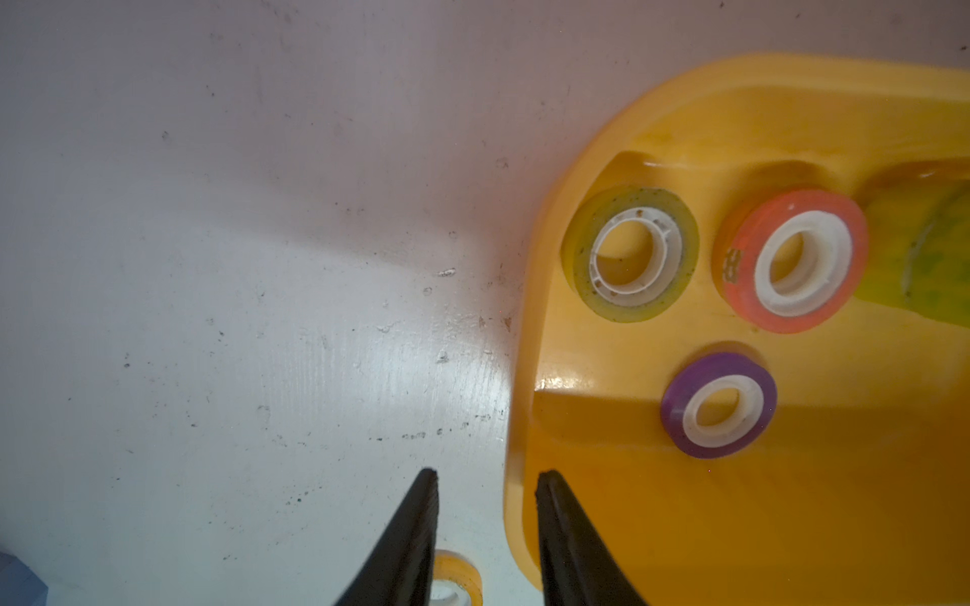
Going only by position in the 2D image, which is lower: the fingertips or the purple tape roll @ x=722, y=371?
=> The fingertips.
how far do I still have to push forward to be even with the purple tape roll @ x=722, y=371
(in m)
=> 0.065 metres.
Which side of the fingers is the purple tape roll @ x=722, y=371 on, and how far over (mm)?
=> Right: 111 millimetres.
